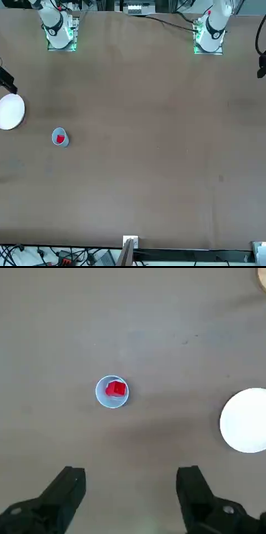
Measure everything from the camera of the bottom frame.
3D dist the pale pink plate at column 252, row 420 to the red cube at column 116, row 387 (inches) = 15.1
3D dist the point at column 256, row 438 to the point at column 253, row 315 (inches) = 13.0
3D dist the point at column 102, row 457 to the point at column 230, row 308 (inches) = 20.7
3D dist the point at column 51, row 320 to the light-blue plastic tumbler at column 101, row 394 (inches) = 9.0
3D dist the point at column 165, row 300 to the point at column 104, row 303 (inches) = 6.1
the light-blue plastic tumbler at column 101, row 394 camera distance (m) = 0.537
